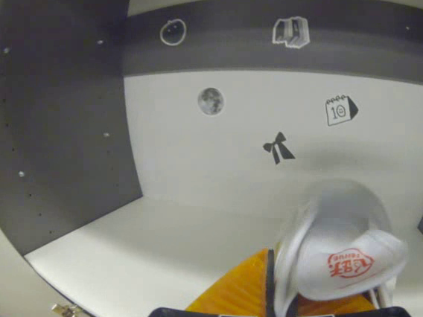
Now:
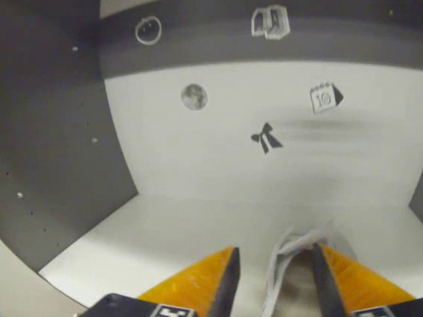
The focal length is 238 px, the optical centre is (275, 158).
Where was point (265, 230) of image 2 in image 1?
[268, 241]
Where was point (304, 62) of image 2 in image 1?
[321, 73]
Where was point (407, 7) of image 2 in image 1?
out of view
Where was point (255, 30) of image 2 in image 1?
[275, 39]
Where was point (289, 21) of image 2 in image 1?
[309, 32]
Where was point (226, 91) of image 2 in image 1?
[243, 98]
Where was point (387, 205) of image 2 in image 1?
[396, 224]
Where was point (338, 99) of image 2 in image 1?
[353, 112]
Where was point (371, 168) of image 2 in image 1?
[383, 185]
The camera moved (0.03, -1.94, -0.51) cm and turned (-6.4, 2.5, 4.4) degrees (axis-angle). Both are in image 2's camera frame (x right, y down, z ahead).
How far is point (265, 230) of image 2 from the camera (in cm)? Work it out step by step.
Match in image 1: (268, 241)
Lens distortion: too large to triangulate
Depth by eye ≈ 30.9 cm
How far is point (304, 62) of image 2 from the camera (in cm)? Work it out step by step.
Match in image 1: (321, 73)
Lens distortion: too large to triangulate
Depth by eye ≈ 25.3 cm
